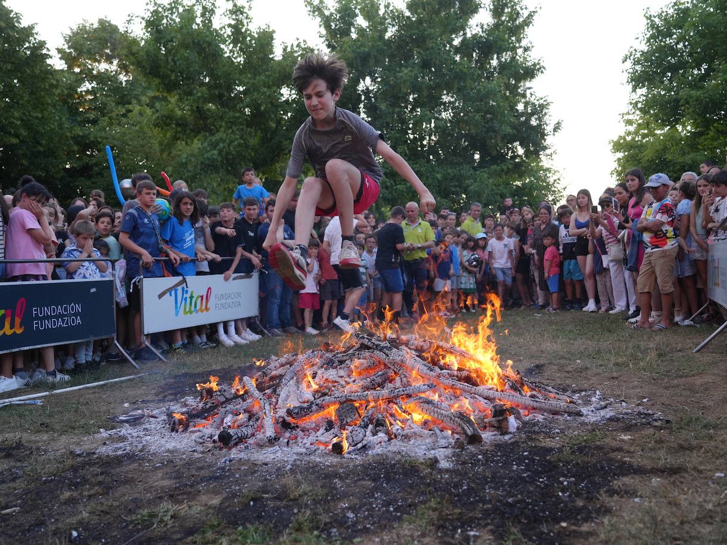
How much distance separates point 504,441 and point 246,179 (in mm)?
9704

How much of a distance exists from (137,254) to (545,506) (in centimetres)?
712

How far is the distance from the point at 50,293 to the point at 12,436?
8.54ft

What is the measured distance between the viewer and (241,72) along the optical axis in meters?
28.3

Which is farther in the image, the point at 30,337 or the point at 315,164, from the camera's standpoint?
the point at 30,337

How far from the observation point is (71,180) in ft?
101

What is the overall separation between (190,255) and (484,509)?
7.36m

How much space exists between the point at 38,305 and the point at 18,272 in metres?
0.50

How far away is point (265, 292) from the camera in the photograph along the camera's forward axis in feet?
37.2

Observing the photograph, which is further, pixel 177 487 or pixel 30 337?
pixel 30 337

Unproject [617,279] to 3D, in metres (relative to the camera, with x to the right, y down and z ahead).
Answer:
(5.03, 0.15, 12.08)

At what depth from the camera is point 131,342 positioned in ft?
28.6

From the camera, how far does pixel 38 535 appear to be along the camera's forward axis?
9.87 feet

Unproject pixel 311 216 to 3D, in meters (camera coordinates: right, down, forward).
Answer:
(-0.45, -0.49, 5.31)

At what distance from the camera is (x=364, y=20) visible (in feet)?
102

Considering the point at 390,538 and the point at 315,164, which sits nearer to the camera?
the point at 390,538

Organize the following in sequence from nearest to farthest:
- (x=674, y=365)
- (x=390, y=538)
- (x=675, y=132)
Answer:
1. (x=390, y=538)
2. (x=674, y=365)
3. (x=675, y=132)

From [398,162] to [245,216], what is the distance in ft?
20.2

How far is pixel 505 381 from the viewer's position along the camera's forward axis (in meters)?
5.14

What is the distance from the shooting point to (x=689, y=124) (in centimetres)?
3133

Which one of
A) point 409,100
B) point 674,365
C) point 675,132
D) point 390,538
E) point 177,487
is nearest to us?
point 390,538

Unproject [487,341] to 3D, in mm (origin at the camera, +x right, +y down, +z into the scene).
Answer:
(1705, 946, 8433)

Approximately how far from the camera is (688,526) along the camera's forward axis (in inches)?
104
